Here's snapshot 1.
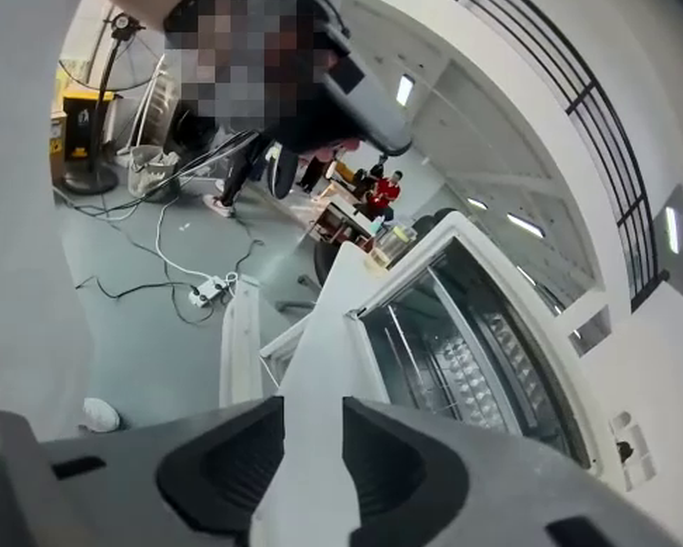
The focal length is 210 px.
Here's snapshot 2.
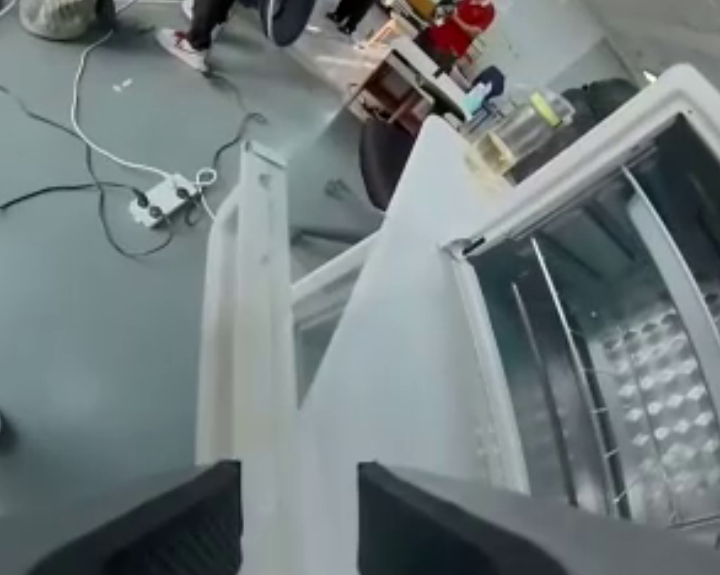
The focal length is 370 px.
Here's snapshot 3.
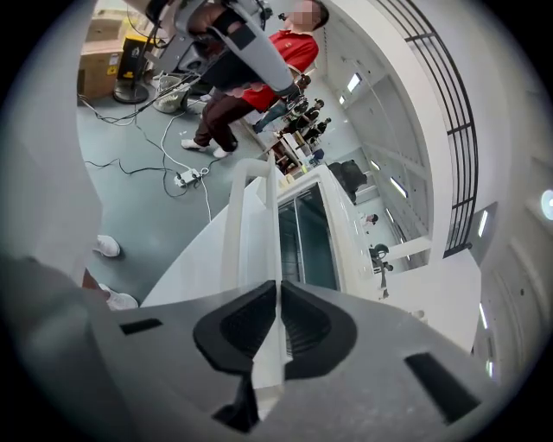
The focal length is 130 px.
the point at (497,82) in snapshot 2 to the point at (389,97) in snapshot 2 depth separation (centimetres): 234
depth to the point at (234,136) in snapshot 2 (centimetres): 138
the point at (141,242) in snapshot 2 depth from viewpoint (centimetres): 91
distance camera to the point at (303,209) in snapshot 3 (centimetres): 29
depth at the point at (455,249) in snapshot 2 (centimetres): 36
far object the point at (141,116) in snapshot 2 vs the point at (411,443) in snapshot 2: point at (141,116) in snapshot 2
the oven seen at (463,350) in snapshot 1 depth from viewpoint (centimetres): 45
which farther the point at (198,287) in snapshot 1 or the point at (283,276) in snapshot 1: point at (283,276) in snapshot 1
